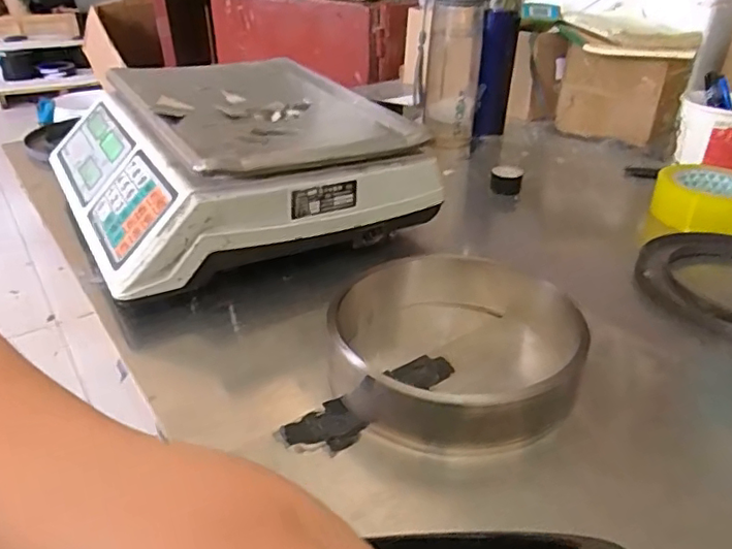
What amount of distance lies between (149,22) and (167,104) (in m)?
1.791

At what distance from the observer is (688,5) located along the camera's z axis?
0.860 m

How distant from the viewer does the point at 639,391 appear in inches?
16.15

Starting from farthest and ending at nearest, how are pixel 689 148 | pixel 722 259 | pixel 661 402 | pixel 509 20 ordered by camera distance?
pixel 509 20 → pixel 689 148 → pixel 722 259 → pixel 661 402

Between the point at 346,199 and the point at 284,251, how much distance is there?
74 millimetres

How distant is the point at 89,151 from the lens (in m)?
0.613

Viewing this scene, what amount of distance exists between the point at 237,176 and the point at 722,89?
71.4cm

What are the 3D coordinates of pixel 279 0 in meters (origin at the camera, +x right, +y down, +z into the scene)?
(-0.187, -0.590, 1.262)

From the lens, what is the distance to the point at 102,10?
79.62 inches

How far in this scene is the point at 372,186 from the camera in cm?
54.2

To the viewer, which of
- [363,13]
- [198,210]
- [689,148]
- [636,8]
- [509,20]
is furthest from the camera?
[363,13]

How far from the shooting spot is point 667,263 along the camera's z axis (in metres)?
0.586

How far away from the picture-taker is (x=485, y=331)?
468mm

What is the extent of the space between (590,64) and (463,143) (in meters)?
0.219

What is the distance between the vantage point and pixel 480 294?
1.617ft

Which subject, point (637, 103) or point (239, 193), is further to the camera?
point (637, 103)

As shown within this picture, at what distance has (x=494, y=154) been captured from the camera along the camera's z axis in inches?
34.70

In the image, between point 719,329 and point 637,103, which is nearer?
point 719,329

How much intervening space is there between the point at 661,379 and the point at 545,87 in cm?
65.8

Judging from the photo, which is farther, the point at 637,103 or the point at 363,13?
the point at 363,13

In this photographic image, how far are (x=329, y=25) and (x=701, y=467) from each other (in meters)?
1.093

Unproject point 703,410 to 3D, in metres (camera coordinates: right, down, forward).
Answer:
(0.230, 0.093, 0.400)

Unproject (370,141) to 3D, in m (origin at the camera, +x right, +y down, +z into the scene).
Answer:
(0.004, -0.120, 0.532)
